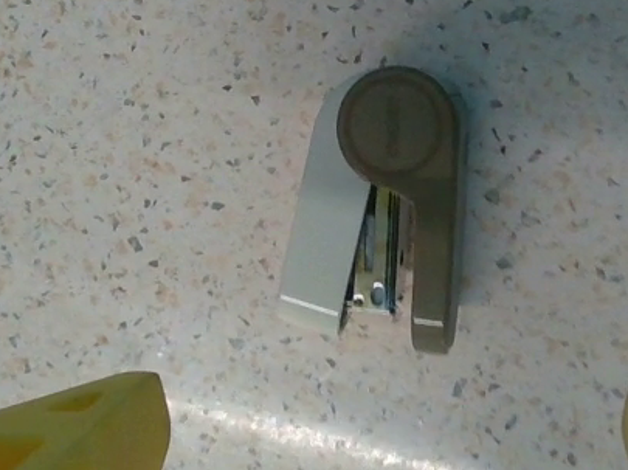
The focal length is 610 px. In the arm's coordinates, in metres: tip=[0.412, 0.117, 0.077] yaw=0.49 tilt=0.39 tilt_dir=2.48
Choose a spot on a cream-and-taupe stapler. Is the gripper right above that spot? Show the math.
Cream-and-taupe stapler: at (374, 245)
Going straight down, the gripper lands at: (423, 315)
Error right in the picture ~ -0.012 m
Error up in the picture ~ 0.014 m
Picture right, in the arm's axes = (cos(yaw), sin(yaw)) = (cos(0.49), sin(0.49)) = (0.882, 0.471)
Picture up, in the arm's axes = (-sin(yaw), cos(yaw)) = (-0.471, 0.882)
Move = error right * picture right + error up * picture up = -0.012 * (0.882, 0.471) + 0.014 * (-0.471, 0.882) = (-0.017, 0.007) m
Goal = tip + move = (0.412, 0.117) + (-0.017, 0.007) = (0.395, 0.124) m
Distance to move = sqrt((-0.017)**2 + 0.007**2) = 0.018 m
Lined up (within 0.02 m)? 0.018 < 0.02, so yes
